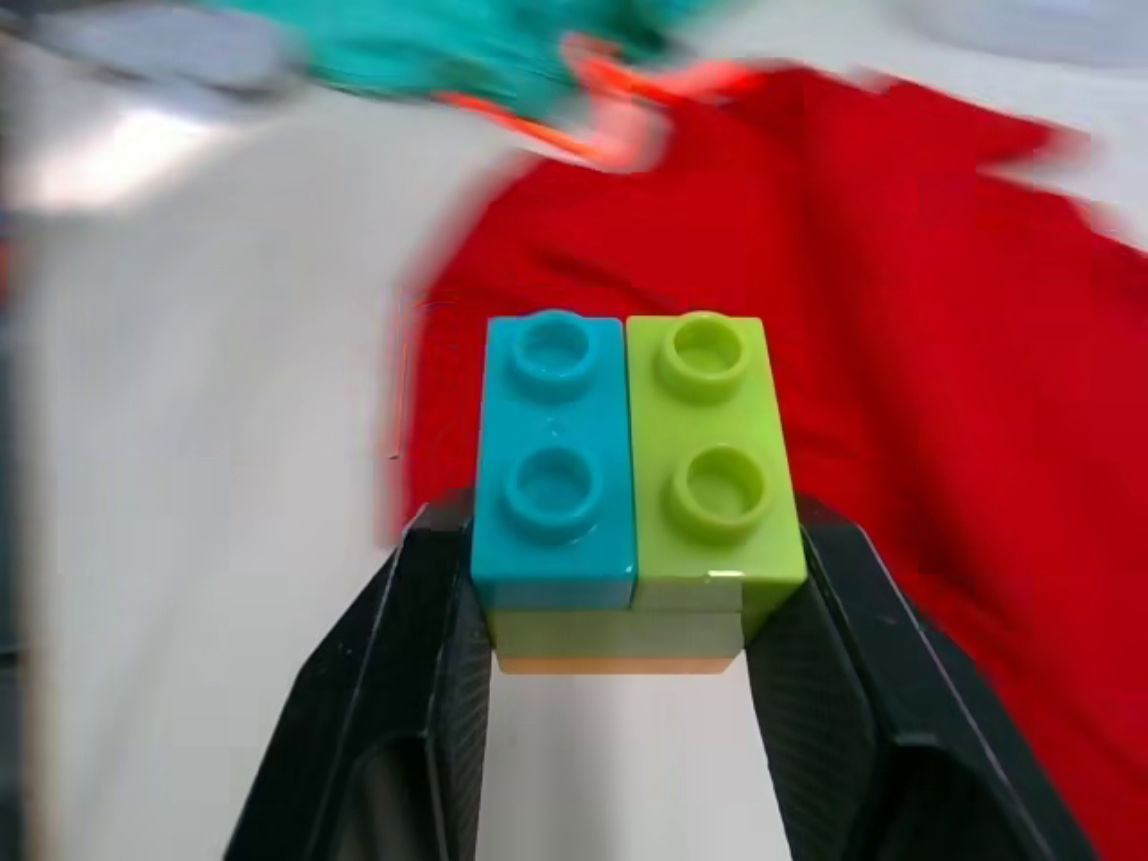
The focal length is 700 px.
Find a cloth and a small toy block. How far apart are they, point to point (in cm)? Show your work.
Cloth: pixel (492, 49), depth ~ 39.0 cm
Small toy block: pixel (556, 546), depth ~ 7.0 cm
Offset across the image ~ 22.8 cm
Depth offset = 39.0 - 7.0 = 32.0 cm
Total distance = sqrt(offset across the image**2 + depth offset**2) = sqrt(22.8**2 + 32.0**2) = 39.3 cm
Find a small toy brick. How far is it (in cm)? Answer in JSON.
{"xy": [521, 632], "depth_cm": 8.2}
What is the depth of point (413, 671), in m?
0.060
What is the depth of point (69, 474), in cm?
22.5
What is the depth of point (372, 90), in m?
0.398
